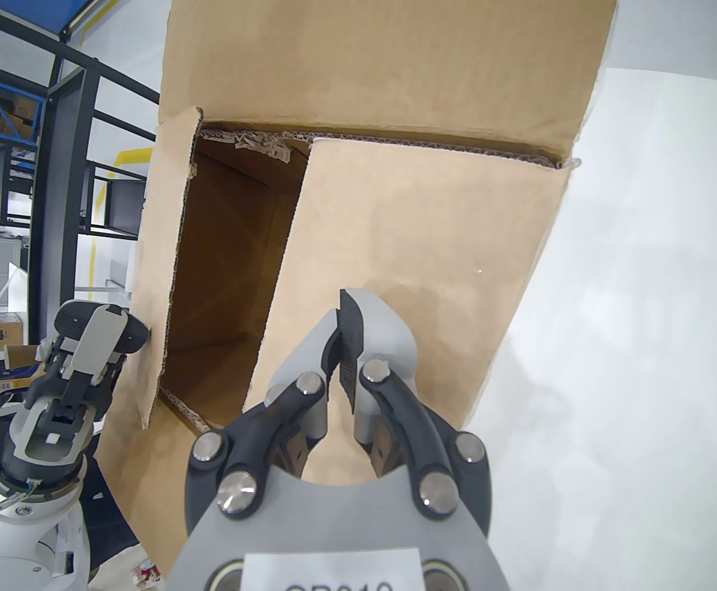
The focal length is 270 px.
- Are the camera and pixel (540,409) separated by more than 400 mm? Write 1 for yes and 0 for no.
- 0
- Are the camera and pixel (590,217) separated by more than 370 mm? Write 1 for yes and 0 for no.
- 0
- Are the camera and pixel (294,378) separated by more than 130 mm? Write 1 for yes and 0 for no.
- 0
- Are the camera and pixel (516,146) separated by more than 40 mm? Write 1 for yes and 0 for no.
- 1
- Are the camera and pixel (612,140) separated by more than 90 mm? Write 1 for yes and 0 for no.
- 1
